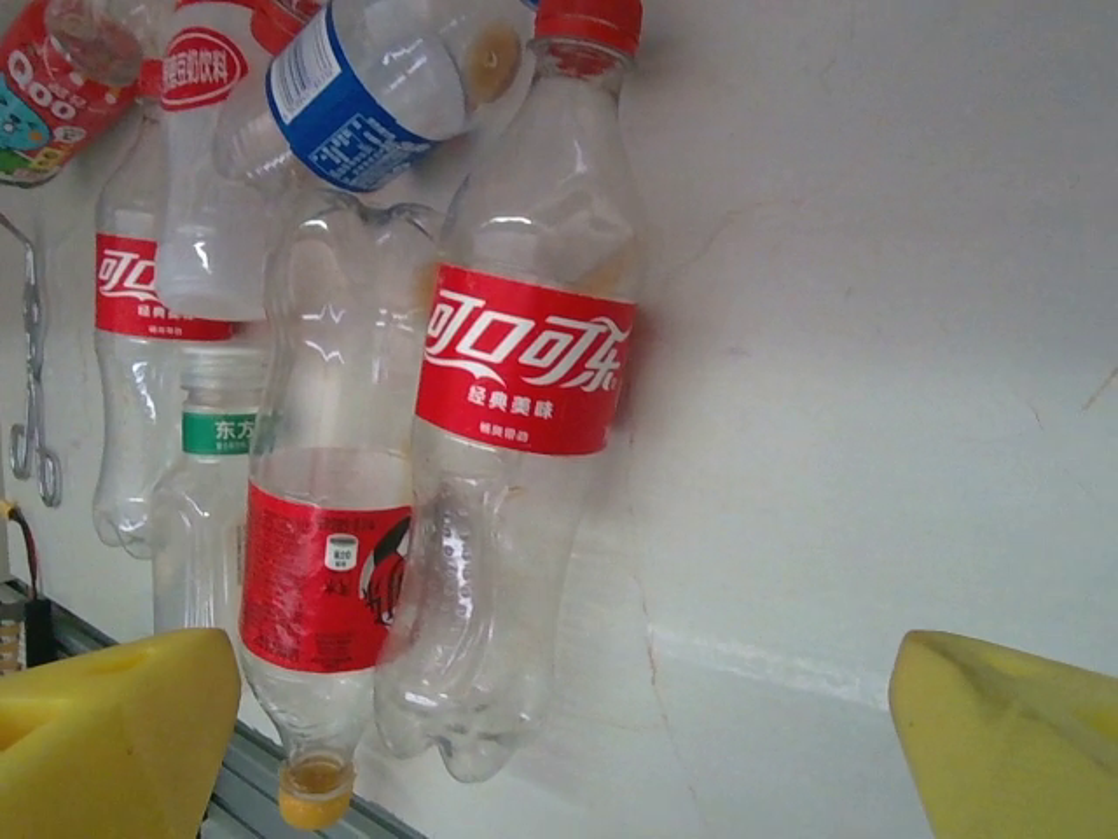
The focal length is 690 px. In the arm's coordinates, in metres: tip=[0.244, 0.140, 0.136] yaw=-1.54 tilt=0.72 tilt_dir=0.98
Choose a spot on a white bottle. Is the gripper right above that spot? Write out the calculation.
White bottle: pixel (381, 79)
Going straight down, the gripper lands at: (817, 513)
Offset right in the image ~ -0.124 m
Offset up in the image ~ 0.133 m
Image right, in the arm's axes = (cos(yaw), sin(yaw)) = (cos(-1.54), sin(-1.54)) = (0.031, -1.000)
Image up, in the arm's axes = (-sin(yaw), cos(yaw)) = (1.000, 0.031)
Move = offset right * image right + offset up * image up = -0.124 * (0.031, -1.000) + 0.133 * (1.000, 0.031) = (0.129, 0.128) m
Target = tip + move = (0.244, 0.140) + (0.129, 0.128) = (0.373, 0.268) m
Length of the move = sqrt(0.129**2 + 0.128**2) = 0.182 m
Lined up (within 0.02 m)? 0.182 >= 0.02, so no
